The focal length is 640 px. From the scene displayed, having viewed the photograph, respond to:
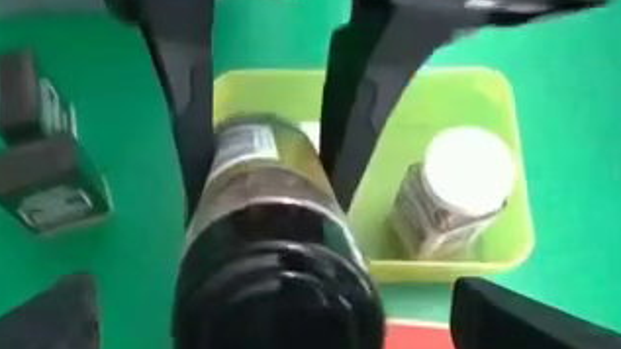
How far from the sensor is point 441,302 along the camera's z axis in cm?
42.8

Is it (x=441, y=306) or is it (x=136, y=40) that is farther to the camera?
(x=136, y=40)

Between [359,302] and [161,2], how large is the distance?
9.5 centimetres

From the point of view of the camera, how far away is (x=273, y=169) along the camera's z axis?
0.163 metres

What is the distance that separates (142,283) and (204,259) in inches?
12.43

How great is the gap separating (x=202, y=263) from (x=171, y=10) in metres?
0.077

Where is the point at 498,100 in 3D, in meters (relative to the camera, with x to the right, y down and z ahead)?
(0.116, -0.046, 0.424)

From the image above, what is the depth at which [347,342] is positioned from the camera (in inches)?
5.15

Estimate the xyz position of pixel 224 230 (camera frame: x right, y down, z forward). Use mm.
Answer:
(-19, 12, 133)

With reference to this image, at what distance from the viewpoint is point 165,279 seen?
1.396 ft

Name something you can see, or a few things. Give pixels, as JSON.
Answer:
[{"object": "yellow bin", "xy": [377, 169]}]

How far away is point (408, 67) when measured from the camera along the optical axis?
195 millimetres

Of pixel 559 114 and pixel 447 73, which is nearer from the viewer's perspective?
pixel 447 73

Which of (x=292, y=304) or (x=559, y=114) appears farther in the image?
(x=559, y=114)

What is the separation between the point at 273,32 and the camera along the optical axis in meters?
0.510

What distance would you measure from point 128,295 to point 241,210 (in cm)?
31.1

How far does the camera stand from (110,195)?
448mm

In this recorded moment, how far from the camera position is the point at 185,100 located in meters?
0.180
